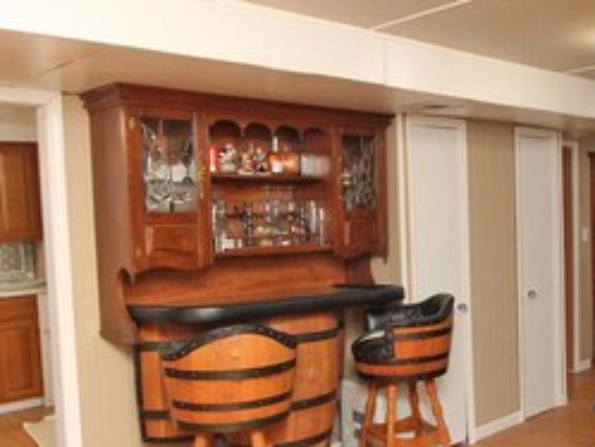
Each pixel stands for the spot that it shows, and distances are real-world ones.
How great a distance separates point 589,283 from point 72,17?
4950 mm

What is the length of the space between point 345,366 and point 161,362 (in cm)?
137

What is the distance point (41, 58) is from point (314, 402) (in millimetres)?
1683

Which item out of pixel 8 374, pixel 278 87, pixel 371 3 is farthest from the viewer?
pixel 8 374

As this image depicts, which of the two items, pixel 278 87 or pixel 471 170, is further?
pixel 471 170

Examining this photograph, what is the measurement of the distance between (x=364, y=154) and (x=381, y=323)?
91 cm

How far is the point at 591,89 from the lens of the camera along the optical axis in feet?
14.3

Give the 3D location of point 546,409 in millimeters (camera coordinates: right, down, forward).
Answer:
(1681, 1261, 4884)

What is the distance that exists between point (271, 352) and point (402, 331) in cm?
82

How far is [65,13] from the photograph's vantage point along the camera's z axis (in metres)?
2.47

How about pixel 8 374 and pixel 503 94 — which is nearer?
pixel 503 94

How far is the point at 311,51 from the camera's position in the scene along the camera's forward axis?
303 centimetres

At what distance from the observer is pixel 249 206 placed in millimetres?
3801

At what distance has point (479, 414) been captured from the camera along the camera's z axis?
4437mm

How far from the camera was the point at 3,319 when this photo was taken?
18.4ft

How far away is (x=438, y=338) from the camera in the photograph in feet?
11.6

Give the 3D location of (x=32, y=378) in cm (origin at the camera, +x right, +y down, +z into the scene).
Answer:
(-182, 111, 572)

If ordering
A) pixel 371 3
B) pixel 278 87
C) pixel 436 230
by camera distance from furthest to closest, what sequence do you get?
pixel 436 230
pixel 278 87
pixel 371 3

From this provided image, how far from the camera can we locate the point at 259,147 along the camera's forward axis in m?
3.76

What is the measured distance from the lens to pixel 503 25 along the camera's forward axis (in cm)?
309

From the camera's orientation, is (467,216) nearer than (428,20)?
No

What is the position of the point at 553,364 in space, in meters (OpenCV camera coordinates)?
(1.76, 0.97, 4.98)

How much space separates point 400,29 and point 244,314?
1.35m
